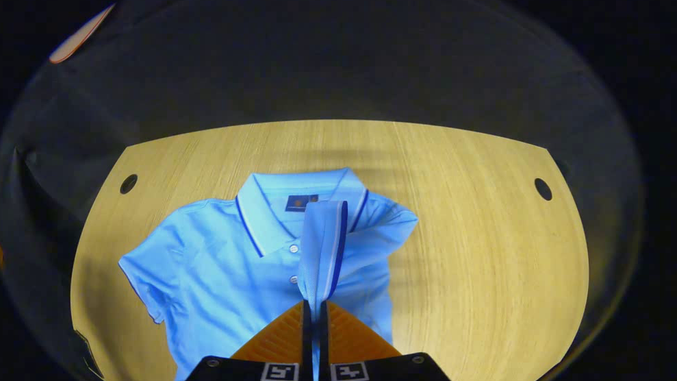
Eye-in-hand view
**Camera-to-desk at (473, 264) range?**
22.9 cm.

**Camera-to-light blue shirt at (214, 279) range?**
21.0 cm.

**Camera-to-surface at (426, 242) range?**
25.1 cm.

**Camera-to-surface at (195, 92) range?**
27.7 cm.

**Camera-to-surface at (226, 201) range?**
27.4 cm.

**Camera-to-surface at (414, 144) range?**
36.1 cm.

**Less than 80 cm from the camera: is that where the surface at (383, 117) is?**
Yes.

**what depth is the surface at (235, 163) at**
34.0 cm.

